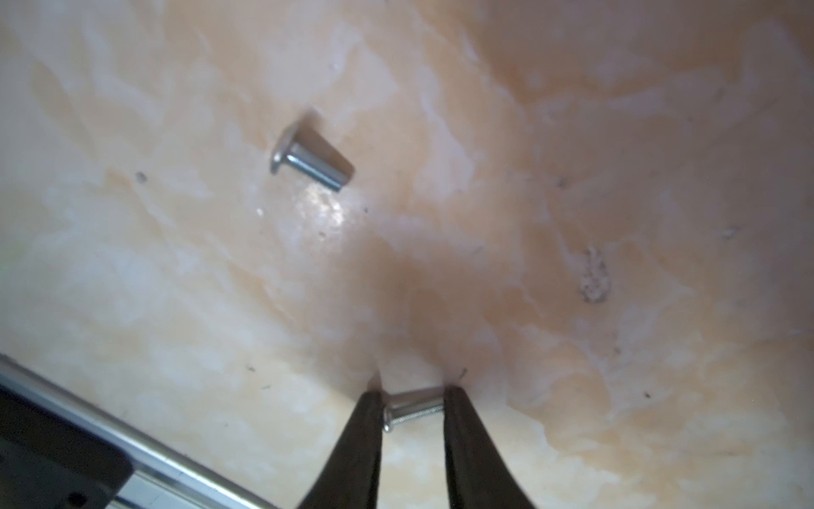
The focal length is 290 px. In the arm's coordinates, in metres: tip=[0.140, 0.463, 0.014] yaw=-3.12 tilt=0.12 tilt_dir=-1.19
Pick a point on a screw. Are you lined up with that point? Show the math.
Screw: at (292, 154)
Where the gripper would land: (410, 407)
Gap right in the picture ≈ -0.027 m
Gap up in the picture ≈ 0.078 m
Picture right, in the arm's axes = (cos(yaw), sin(yaw)) = (cos(-3.12), sin(-3.12)) = (-1.000, -0.022)
Picture up, in the arm's axes = (-sin(yaw), cos(yaw)) = (0.022, -1.000)
Move = gap right × picture right + gap up × picture up = -0.027 × (-1.000, -0.022) + 0.078 × (0.022, -1.000) = (0.029, -0.077) m
New position = tip + move = (0.140, 0.463) + (0.029, -0.077) = (0.169, 0.386) m
Length of the move = √(0.029² + (-0.077)²) = 0.082 m
Lined up (within 0.02 m)? 0.082 ≥ 0.02, so no
